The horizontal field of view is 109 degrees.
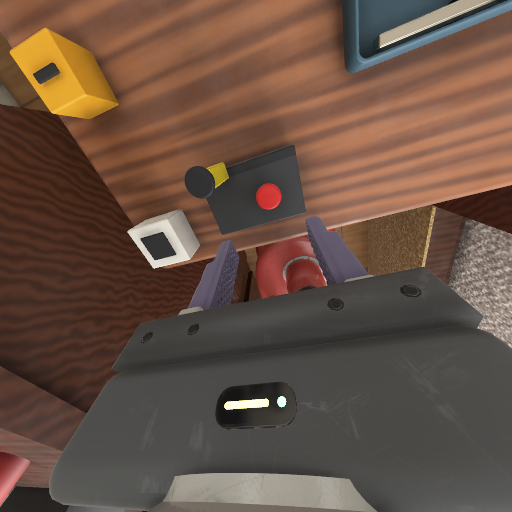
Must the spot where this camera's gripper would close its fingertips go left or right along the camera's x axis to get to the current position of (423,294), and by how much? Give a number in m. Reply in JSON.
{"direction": "right", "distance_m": 0.035}

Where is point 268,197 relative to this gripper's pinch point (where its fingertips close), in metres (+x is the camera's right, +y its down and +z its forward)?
(0.002, -0.050, 0.046)

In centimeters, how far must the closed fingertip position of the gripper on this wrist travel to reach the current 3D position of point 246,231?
16.1

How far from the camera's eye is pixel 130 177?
27.4 cm

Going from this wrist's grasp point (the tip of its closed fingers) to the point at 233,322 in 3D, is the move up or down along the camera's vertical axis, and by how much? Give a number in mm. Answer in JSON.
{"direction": "down", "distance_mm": 37}

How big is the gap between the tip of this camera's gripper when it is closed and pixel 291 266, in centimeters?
58.7

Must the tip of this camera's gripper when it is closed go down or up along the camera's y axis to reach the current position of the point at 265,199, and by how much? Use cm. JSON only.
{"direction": "up", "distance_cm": 4.8}

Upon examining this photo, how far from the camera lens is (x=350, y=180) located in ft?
0.844

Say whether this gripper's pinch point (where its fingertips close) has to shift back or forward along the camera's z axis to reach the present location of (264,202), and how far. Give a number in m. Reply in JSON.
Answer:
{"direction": "forward", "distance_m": 0.049}

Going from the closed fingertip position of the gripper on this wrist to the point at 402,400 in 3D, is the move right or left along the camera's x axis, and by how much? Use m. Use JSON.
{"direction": "right", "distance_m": 0.016}

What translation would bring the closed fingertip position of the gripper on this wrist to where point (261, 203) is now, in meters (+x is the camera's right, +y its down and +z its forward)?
(-0.006, -0.045, 0.050)

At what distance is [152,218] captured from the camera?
29.5 cm

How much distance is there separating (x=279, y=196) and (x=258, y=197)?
0.075 feet

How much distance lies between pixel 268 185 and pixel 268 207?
0.076ft

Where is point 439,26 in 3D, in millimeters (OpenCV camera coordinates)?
(167, -209, 165)

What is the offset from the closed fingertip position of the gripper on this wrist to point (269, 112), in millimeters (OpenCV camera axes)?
(5, -163, 72)

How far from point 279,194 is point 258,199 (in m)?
0.023

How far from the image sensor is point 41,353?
9.00 inches

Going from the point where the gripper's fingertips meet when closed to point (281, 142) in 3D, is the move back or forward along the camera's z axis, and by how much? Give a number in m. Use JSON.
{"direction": "forward", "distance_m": 0.087}

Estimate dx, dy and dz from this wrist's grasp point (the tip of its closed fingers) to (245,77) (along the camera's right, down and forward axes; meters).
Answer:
(-0.024, -0.192, 0.057)
